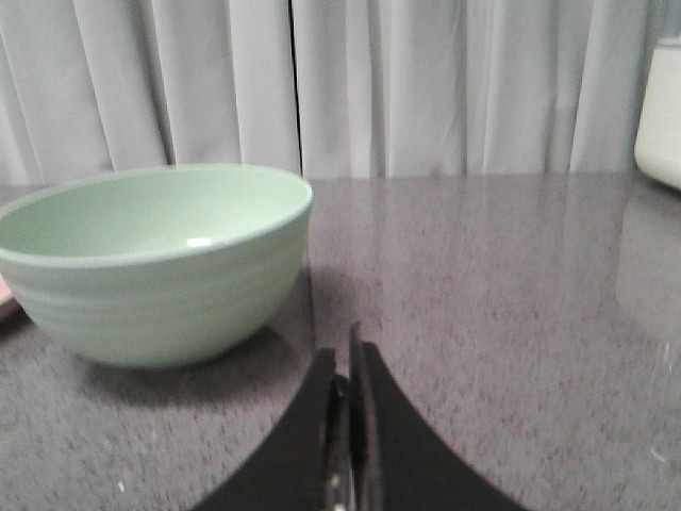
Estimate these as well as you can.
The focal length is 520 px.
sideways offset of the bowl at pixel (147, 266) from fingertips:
left by 9.5 centimetres
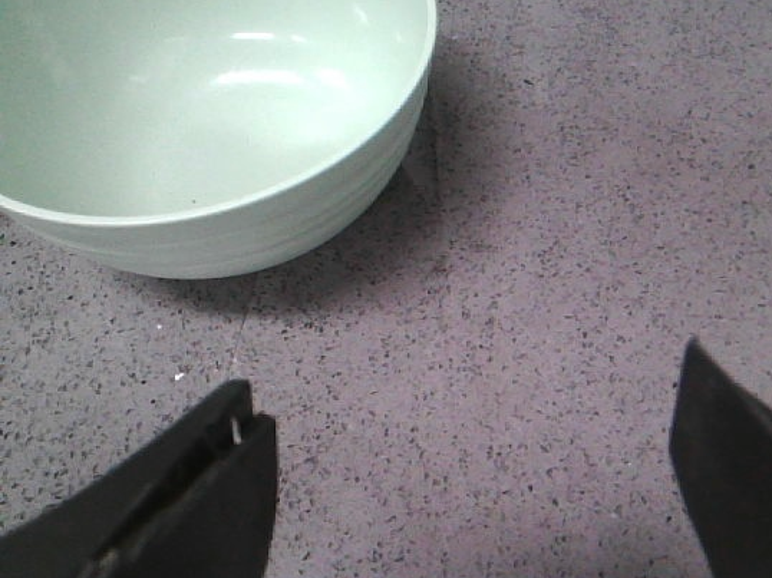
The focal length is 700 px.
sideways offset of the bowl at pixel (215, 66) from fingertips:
left by 13.0 centimetres
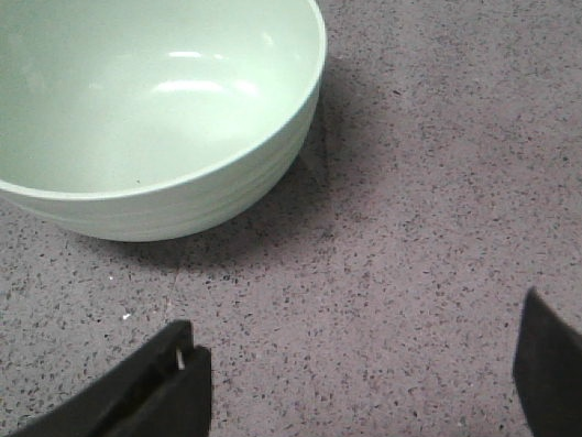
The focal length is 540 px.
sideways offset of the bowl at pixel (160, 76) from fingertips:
left by 13.3 centimetres
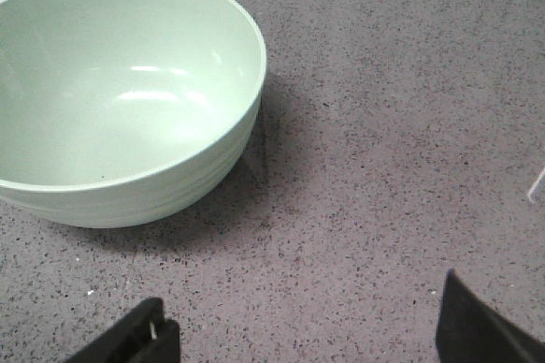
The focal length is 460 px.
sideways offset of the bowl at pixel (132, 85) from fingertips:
left by 13.6 centimetres
